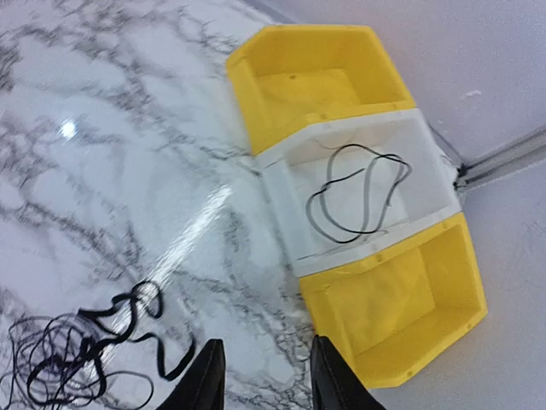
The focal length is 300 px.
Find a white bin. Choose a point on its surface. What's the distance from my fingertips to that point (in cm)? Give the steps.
Where the fingertips would meet: at (269, 352), depth: about 9.4 cm
White bin: at (280, 195), depth: about 26.8 cm
Forward = object depth - fingertip depth = 26.8 - 9.4 = 17.4 cm
Right of the fingertips: about 1.2 cm
Down from the fingertips: about -5.9 cm
Total distance = sqrt(forward^2 + right^2 + down^2) = sqrt(17.4^2 + 1.2^2 + (-5.9)^2) = 18.4 cm
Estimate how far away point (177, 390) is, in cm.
6.2
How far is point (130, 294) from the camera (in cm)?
25.0
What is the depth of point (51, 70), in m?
0.283
